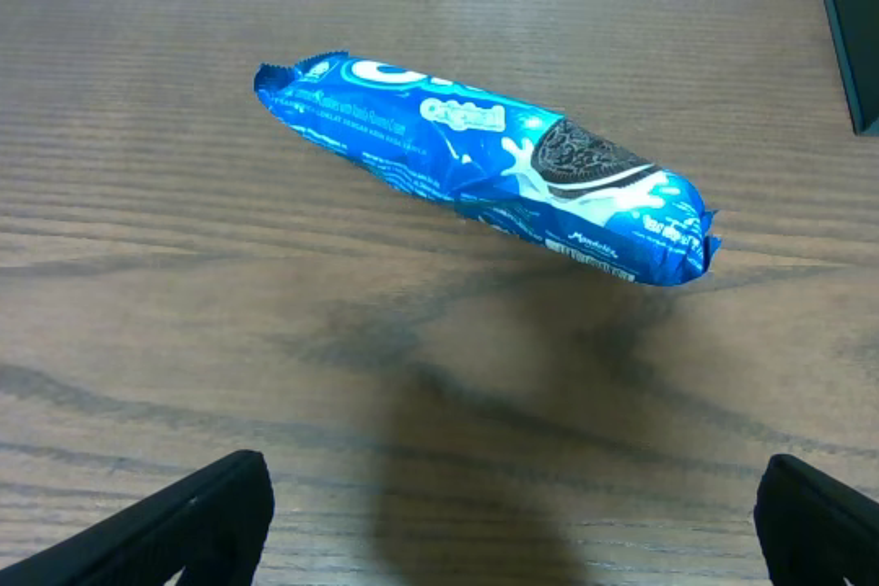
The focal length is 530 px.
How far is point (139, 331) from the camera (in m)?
0.209
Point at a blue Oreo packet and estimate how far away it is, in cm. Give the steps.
Position in the image: (467, 147)
Edges: (261, 66), (717, 245)
Size in the image = √((717 - 261)² + (245 - 66)²) = 490 px
Real size ≈ 18.3 cm
Distance = focal length · real size / size in the image = 530 · 18.3 / 490 = 19.8 cm
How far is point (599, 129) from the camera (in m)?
0.240
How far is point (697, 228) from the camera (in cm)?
17.4
